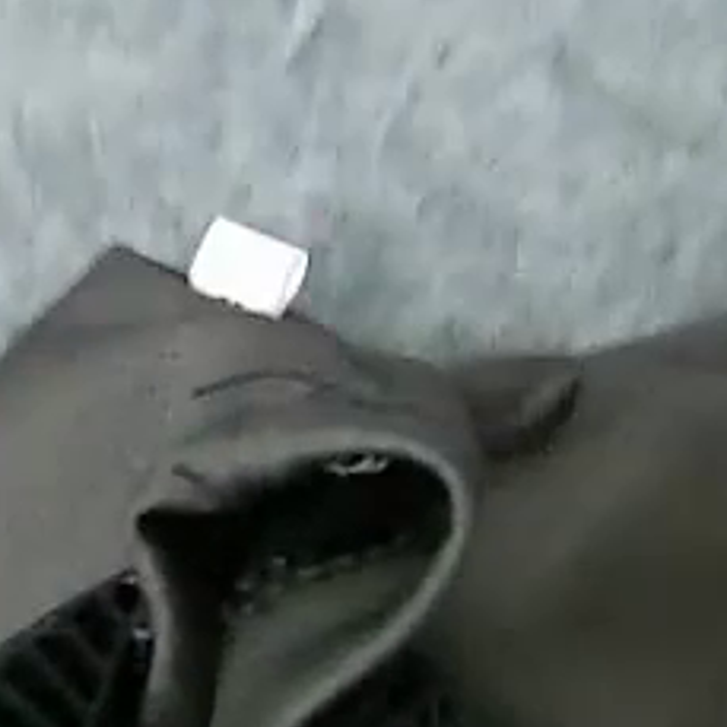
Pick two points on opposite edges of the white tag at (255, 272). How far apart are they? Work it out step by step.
Physical span ≈ 1.4 cm
Endpoints: (197, 249), (297, 289)
Span in pixels = sqrt((297 - 197)^2 + (289 - 249)^2) = 108 px
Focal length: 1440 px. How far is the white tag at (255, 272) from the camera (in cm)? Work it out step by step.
Distance from the camera = focal length * physical span / span in pixels = 1440 * 1.4 / 108 = 18.7 cm
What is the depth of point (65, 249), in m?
0.20
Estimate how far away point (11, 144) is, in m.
0.20
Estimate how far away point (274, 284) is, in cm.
18.8
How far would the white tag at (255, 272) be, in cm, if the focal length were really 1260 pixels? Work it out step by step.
Distance from the camera = focal length * physical span / span in pixels = 1260 * 1.4 / 108 = 16.3 cm
